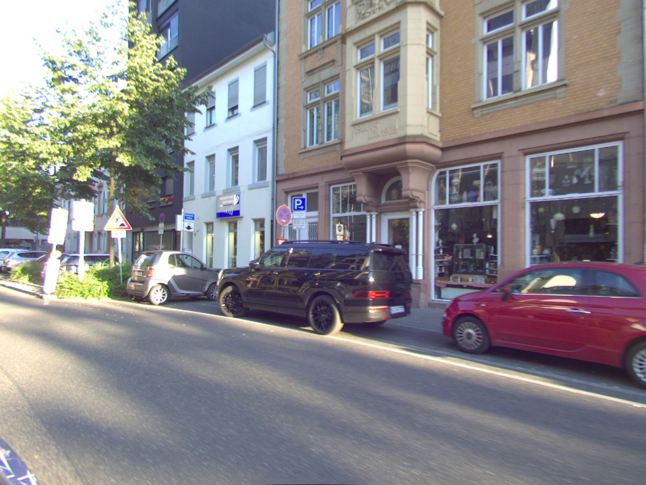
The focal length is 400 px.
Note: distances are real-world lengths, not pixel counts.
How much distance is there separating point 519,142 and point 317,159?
7026 millimetres

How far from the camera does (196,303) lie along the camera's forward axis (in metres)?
12.4

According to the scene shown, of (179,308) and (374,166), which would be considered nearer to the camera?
(179,308)

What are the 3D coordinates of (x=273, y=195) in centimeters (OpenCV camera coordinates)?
(-204, -189, 1650)

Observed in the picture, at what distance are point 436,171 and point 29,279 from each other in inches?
793

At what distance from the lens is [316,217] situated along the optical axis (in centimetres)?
1518

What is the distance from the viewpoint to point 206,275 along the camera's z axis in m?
12.4

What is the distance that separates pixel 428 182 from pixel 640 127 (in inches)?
188

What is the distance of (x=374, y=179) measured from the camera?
12.4 meters

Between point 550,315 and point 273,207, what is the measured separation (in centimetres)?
1230

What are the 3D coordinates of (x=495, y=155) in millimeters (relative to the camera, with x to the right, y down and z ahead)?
(4395, -2143, 10376)

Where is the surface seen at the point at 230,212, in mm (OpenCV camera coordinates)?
(-4298, -1349, 18590)

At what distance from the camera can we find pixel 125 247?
28.6 meters

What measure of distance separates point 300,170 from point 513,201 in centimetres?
802

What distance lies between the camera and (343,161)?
39.7 feet

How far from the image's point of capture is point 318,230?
595 inches

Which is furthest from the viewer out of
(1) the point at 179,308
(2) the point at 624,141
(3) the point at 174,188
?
(3) the point at 174,188

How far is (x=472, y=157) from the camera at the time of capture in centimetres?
1075

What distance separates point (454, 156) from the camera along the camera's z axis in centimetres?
1108

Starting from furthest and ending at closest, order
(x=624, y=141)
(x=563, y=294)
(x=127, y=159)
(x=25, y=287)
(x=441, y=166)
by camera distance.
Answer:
1. (x=25, y=287)
2. (x=127, y=159)
3. (x=441, y=166)
4. (x=624, y=141)
5. (x=563, y=294)

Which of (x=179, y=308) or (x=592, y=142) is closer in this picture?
(x=592, y=142)

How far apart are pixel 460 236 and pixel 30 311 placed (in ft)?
52.2

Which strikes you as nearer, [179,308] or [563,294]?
[563,294]
